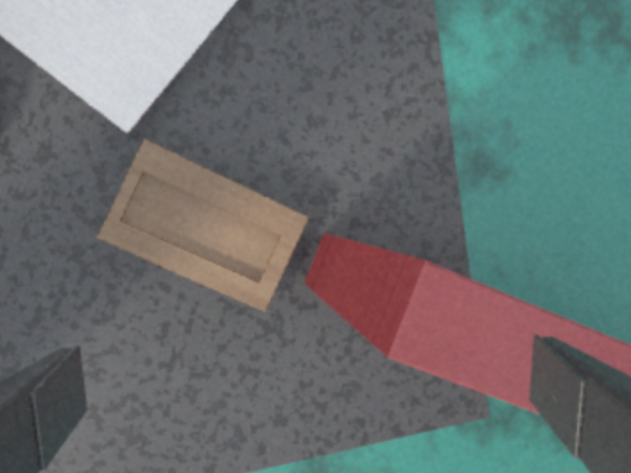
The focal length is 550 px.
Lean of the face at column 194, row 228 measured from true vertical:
90 degrees
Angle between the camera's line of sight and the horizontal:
79 degrees
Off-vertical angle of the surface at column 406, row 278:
0 degrees
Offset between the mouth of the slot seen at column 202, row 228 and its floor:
0.4 cm
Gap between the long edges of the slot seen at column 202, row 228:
2.2 cm
